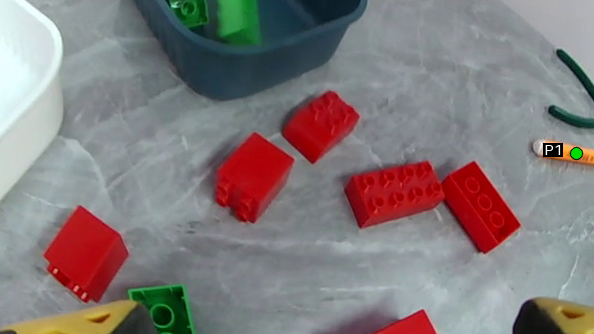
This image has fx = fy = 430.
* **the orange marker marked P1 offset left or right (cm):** right by 24.3
